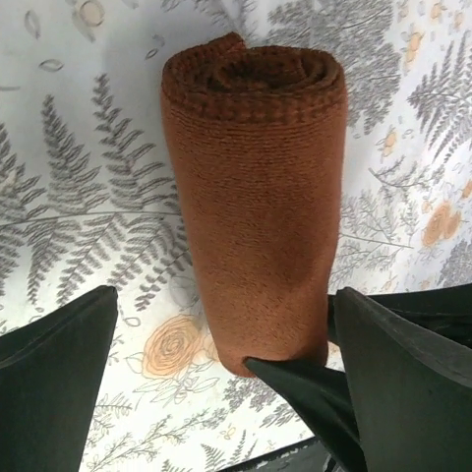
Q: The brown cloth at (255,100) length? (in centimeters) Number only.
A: 12.9
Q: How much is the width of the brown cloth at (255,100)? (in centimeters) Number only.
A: 5.9
